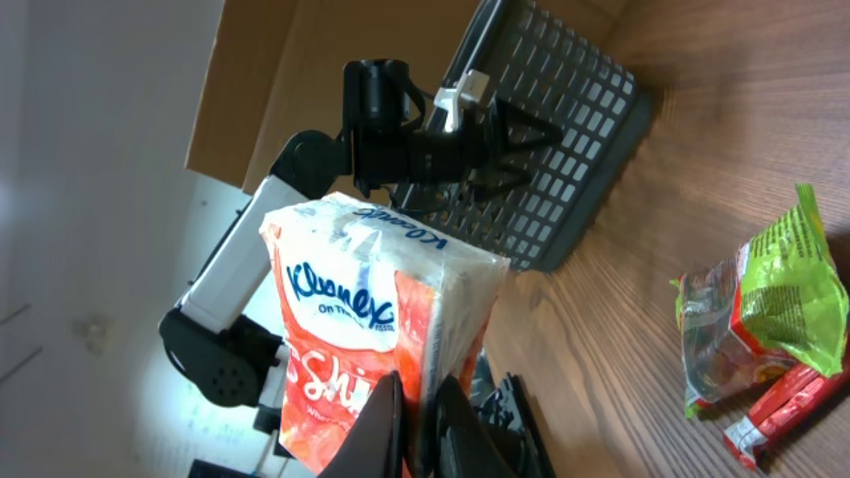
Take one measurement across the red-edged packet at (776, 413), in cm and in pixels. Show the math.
Real span ≈ 8.5 cm
Edges: (734, 454), (819, 374)
Span in pixels = √((819 − 734)² + (454 − 374)²) = 117 px
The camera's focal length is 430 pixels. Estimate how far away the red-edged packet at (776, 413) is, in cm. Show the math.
Depth = focal length × real span / span in pixels = 430 × 8.5 / 117 = 31.2 cm
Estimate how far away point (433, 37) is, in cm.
87.3
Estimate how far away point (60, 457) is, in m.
3.363
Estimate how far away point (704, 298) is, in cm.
38.0
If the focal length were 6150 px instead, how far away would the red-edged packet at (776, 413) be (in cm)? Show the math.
Depth = focal length × real span / span in pixels = 6150 × 8.5 / 117 = 446.8 cm
